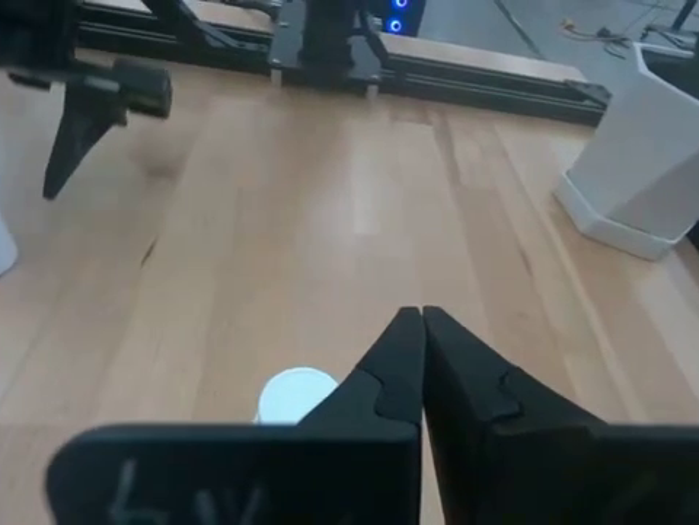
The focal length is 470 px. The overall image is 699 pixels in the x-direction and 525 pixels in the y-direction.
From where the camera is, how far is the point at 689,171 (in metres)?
0.346

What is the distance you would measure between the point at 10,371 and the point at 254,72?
392mm

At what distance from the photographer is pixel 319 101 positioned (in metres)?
0.515

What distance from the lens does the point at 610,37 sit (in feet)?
11.030

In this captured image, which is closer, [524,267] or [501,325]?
[501,325]

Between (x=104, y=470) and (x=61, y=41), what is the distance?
0.343 m

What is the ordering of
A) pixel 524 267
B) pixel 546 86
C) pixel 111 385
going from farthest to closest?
pixel 546 86 → pixel 524 267 → pixel 111 385

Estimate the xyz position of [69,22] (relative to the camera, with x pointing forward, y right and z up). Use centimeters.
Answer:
(29.9, -17.3, 14.9)

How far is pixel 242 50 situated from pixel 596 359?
1.509 feet

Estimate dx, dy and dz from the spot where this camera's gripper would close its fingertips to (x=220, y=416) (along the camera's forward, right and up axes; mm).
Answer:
(148, -85, -64)

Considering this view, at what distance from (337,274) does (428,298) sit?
0.068 meters

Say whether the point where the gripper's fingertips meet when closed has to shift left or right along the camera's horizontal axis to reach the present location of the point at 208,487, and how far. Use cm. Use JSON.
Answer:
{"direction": "left", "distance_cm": 2.6}

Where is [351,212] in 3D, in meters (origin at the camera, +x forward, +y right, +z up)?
(0.393, 0.002, 0.042)

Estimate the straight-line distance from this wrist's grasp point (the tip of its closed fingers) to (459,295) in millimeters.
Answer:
248

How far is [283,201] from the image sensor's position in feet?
1.274

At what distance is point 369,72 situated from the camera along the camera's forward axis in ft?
1.735

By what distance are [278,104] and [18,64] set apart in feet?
0.786

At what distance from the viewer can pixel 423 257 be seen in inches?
14.53

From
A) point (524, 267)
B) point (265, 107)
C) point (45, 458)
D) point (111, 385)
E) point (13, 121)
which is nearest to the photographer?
point (45, 458)

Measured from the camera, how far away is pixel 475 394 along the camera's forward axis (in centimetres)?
6.7

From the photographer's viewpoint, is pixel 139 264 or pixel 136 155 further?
pixel 136 155

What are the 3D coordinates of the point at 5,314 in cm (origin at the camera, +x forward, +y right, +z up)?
(27.9, -19.8, -3.0)

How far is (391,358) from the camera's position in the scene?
3.16 inches

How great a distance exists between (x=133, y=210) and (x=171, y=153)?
77 mm

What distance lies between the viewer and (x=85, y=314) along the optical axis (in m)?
0.287

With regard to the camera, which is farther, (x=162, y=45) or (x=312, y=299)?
(x=162, y=45)

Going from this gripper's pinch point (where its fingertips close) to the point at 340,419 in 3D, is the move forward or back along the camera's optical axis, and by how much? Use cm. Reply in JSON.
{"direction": "back", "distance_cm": 4.8}
